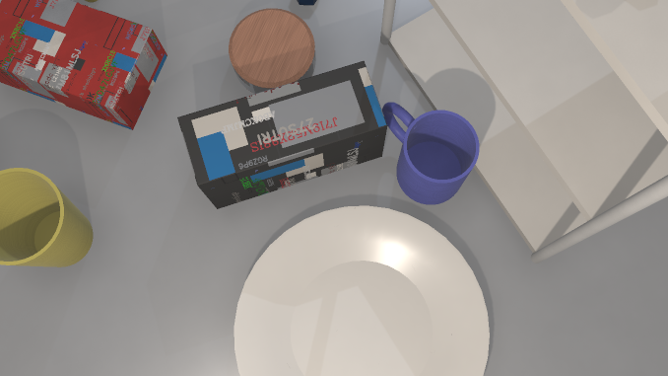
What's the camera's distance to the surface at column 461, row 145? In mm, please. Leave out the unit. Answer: 658
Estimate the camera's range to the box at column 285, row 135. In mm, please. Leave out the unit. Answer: 603
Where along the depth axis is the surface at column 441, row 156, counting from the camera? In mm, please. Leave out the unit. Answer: 691
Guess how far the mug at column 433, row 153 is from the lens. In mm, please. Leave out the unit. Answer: 692
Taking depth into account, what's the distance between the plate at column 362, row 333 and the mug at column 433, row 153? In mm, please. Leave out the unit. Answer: 190
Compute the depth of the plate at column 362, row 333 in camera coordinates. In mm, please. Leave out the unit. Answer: 650
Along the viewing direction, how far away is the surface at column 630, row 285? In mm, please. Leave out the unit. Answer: 660
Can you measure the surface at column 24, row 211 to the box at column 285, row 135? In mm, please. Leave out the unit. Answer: 256
